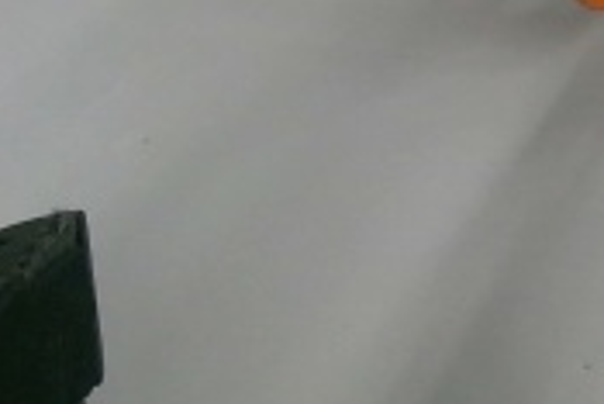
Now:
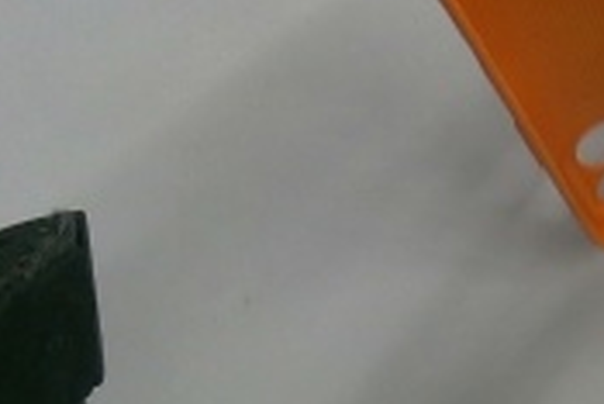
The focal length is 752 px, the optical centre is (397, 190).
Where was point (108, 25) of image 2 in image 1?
out of view
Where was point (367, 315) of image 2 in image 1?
[275, 138]
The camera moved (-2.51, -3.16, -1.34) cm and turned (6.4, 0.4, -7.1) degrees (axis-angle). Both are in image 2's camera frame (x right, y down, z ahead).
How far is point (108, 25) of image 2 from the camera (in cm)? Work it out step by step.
In image 1: out of view, so can't triangulate
Depth by eye ≈ 26.8 cm
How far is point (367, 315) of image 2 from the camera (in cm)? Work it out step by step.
In image 1: (275, 138)
Lens distortion: small
Corrected for the turn = (275, 138) rotated by (-6.4, -0.4, 7.1) degrees = (272, 207)
Parallax in y = 207 - 315 = -108 px
Pixels from centre = 207 - 190 = 17 px
Depth = (focal length * move down - pixels from centre * move ahead) / parallax = (752 * (-3.16) - 17 * (-1.34)) / (-108) = (-2376.32 - (-22.78)) / (-108) = -2353.54 / (-108) = 21.8 cm
